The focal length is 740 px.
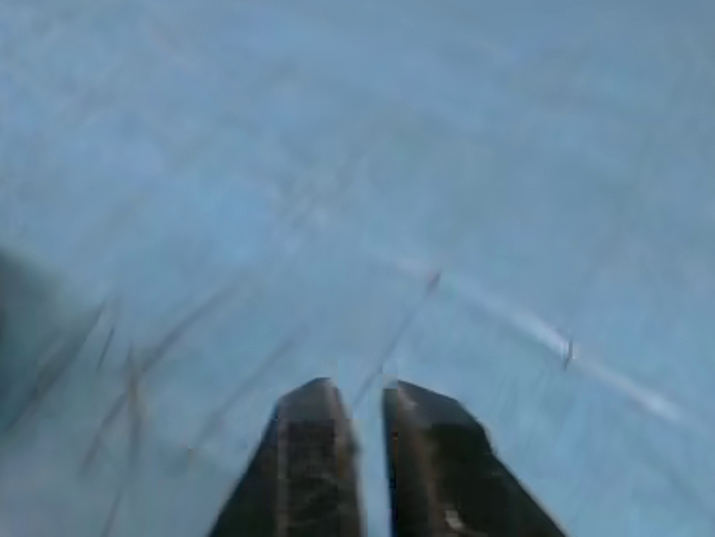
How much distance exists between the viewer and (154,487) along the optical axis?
145 mm

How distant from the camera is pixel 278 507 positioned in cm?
7.0

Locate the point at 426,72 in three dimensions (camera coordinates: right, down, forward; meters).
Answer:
(0.023, -0.066, 0.262)

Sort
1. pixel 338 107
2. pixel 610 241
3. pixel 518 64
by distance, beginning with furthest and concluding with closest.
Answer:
pixel 518 64
pixel 338 107
pixel 610 241

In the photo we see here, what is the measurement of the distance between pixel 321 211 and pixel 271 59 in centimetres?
7.3

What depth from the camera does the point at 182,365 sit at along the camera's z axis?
0.165 metres

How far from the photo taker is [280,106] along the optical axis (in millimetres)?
234

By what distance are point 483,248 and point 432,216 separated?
0.017 metres

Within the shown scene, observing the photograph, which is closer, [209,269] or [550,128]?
[209,269]

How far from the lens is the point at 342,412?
0.285ft

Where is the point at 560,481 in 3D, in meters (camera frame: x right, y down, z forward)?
(0.043, 0.046, 0.160)

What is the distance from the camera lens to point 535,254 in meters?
0.208

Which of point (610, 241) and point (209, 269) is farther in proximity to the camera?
point (610, 241)

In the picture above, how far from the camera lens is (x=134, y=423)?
15.4cm

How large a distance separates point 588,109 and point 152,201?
0.147m

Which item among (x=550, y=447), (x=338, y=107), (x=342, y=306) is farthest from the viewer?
(x=338, y=107)

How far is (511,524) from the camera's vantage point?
70mm

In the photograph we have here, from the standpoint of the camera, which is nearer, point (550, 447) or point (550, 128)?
point (550, 447)

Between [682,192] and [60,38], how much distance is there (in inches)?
8.03

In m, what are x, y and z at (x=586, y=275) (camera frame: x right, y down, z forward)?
(0.060, 0.002, 0.205)

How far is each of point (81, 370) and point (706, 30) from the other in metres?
0.264

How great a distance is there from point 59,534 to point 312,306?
0.080 metres

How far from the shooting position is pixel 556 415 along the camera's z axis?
0.172 m
